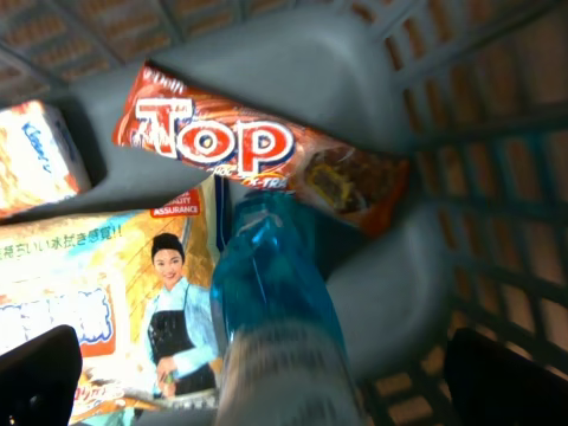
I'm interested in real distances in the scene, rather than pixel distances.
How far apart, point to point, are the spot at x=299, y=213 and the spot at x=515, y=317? Just about 12.2 centimeters.
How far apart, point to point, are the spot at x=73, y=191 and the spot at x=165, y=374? Just about 11.3 centimeters.
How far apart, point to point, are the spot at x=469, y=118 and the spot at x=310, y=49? Just about 10.0 centimeters.
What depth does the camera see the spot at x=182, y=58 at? Roughly 22.0 centimeters.
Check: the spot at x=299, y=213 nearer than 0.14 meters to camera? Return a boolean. False
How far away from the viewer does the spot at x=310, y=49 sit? Around 22.8 centimeters.
